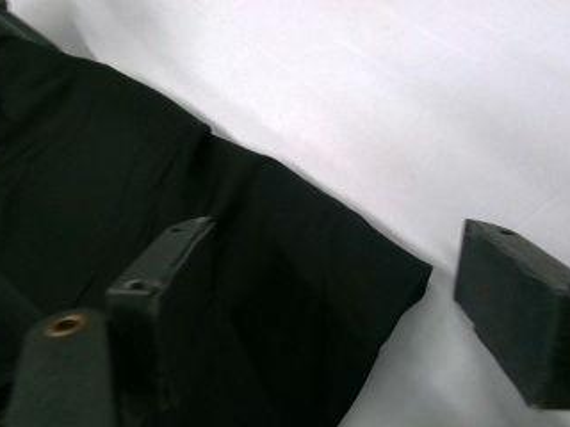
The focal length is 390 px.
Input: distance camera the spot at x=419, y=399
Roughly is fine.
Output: about 92 mm
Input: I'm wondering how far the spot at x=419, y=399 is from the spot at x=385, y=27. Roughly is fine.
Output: about 129 mm
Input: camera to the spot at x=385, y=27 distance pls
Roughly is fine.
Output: about 147 mm
